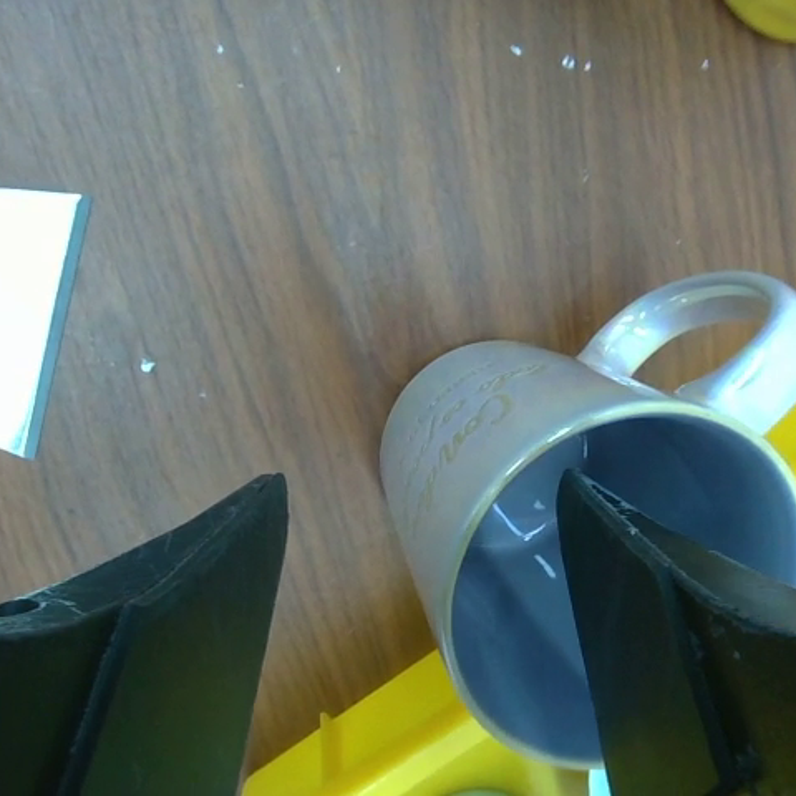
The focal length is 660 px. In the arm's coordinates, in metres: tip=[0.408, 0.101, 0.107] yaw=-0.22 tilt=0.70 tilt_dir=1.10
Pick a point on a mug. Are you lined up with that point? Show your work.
Mug: pixel (485, 431)
Where the gripper would land if it went straight down: (419, 486)
Offset right in the picture ≈ 0.015 m
Offset up in the picture ≈ 0.012 m
Picture right, in the arm's axes = (cos(yaw), sin(yaw)) = (cos(-0.22), sin(-0.22)) = (0.976, -0.218)
Picture up, in the arm's axes = (-sin(yaw), cos(yaw)) = (0.218, 0.976)
Move = offset right · picture right + offset up · picture up = 0.015 · (0.976, -0.218) + 0.012 · (0.218, 0.976) = (0.017, 0.008) m
Target = tip + move = (0.408, 0.101) + (0.017, 0.008) = (0.425, 0.109) m
Length of the move = √(0.017² + 0.008²) = 0.019 m
Lined up (within 0.02 m)? 0.019 < 0.02, so yes
